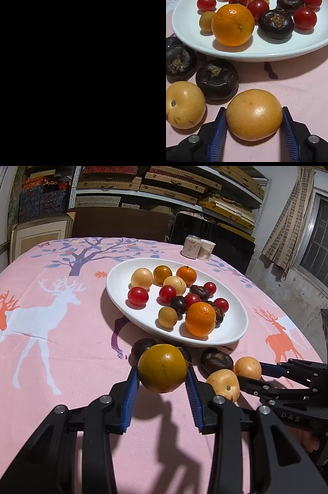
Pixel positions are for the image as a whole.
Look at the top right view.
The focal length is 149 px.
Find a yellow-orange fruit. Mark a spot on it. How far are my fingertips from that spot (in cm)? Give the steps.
Where the fingertips would meet: at (255, 114), depth ≈ 12.9 cm
Yellow-orange fruit: at (254, 114), depth ≈ 10.0 cm
Ahead = object depth - fingertip depth = 10.0 - 12.9 = -2.9 cm
Right of the fingertips ≈ -0.1 cm
Down from the fingertips ≈ -0.8 cm
Total distance = √(ahead² + right² + down²) = √((-2.9)² + (-0.1)² + (-0.8)²) = 3.0 cm
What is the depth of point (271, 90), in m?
0.143
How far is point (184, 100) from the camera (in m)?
0.106
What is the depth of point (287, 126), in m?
0.095
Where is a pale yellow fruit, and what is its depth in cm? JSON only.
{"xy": [184, 104], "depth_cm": 10.5}
